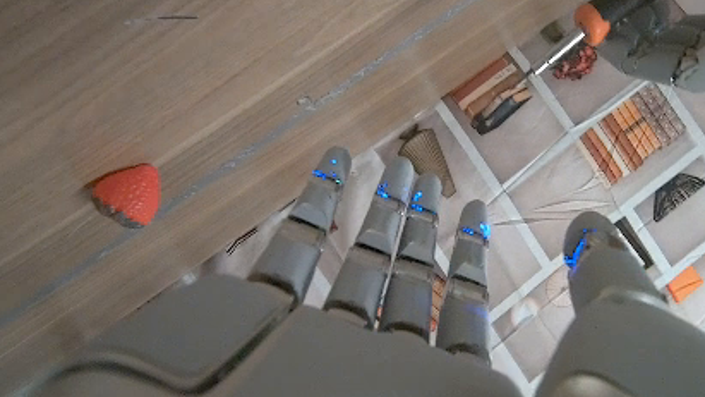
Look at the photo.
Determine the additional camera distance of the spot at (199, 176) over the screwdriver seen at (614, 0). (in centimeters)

10.9 cm

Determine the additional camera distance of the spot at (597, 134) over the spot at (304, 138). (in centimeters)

13.8 cm

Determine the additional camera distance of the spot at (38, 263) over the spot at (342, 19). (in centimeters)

6.0 cm

